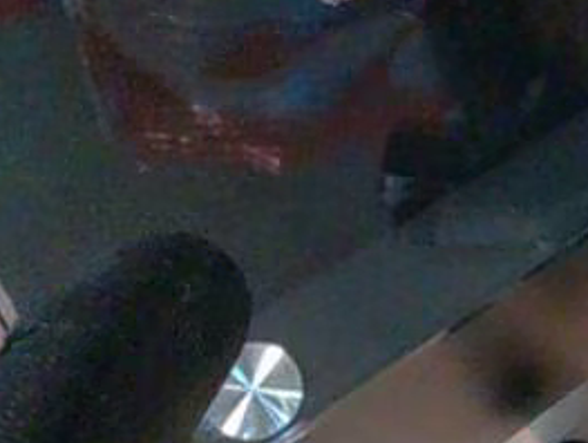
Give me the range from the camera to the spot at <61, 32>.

About 32.6 centimetres

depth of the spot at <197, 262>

About 9.3 centimetres

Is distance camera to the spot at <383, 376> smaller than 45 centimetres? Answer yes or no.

Yes

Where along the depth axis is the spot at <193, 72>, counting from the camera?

About 31.7 centimetres

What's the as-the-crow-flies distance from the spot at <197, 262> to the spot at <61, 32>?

About 25.3 centimetres

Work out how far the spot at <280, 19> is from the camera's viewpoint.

About 32.5 centimetres

